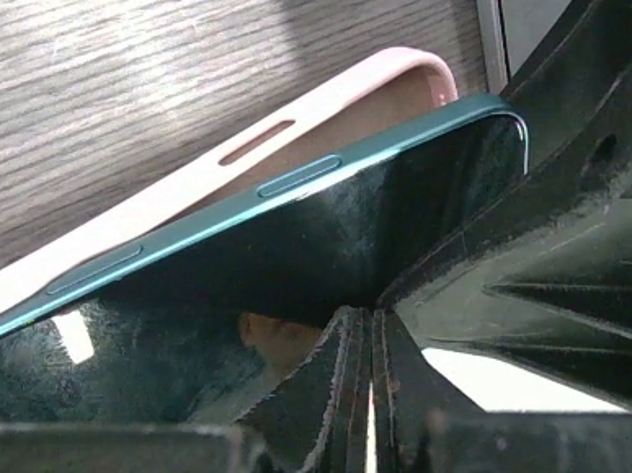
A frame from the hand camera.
the surface at (275,318) distance from viewpoint (centimeters): 14.1
depth to the surface at (528,123) (centimeters): 14.1
measured depth of the surface at (79,406) (centimeters): 13.2
viewer distance to the surface at (600,144) (centimeters): 8.9
the surface at (275,318) to the surface at (77,377) straight line (centimeters): 4.0
deeper of the surface at (260,465) and the surface at (77,377): surface at (77,377)
depth of the surface at (278,134) (centimeters): 14.2
distance the surface at (528,123) to the surface at (260,465) (centimeters): 12.4
